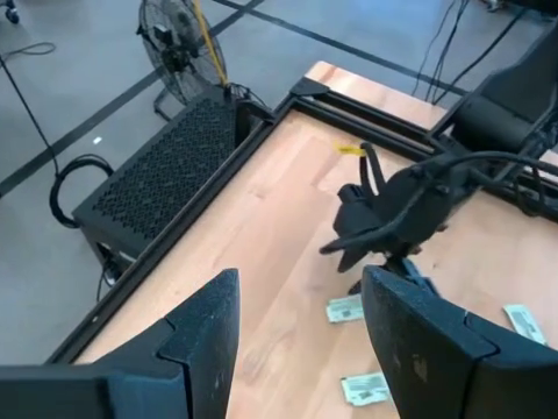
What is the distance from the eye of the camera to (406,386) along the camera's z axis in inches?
3.22

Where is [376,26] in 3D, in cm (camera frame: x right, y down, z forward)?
(67.9, -128.5, 266.9)

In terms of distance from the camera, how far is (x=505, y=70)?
354mm

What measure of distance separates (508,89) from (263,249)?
340mm

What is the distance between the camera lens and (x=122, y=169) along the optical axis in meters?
0.93

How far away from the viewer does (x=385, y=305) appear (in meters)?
0.09

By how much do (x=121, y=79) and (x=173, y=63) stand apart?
506 millimetres

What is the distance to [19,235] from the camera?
55.02 inches

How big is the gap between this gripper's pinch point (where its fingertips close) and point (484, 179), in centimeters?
29.4

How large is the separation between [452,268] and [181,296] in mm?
387

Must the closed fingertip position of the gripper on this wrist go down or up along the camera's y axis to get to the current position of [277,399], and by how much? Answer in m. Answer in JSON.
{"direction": "down", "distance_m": 0.193}

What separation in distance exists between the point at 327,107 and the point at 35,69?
6.530 feet

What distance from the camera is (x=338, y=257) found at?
21.36 inches

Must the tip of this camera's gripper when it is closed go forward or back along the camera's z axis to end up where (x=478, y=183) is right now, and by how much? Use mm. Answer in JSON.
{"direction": "forward", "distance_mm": 236}

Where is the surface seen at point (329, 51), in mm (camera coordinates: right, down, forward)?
(321, -1007, 2425)

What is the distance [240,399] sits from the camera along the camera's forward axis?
0.41m

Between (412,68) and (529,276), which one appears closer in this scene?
(529,276)

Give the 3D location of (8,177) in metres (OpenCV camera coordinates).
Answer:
(-1.156, -0.137, 1.548)

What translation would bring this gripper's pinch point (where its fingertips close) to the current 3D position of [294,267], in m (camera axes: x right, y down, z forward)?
(0.016, 0.060, 0.415)

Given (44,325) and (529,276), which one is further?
(44,325)

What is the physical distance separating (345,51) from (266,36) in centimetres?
52.2

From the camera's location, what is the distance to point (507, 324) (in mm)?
511

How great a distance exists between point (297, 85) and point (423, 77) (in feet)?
6.24

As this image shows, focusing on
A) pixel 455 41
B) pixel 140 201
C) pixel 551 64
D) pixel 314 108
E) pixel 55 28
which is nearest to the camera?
pixel 551 64

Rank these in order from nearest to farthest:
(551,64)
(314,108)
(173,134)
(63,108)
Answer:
(551,64) → (314,108) → (173,134) → (63,108)

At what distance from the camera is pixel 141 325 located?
1.469 ft
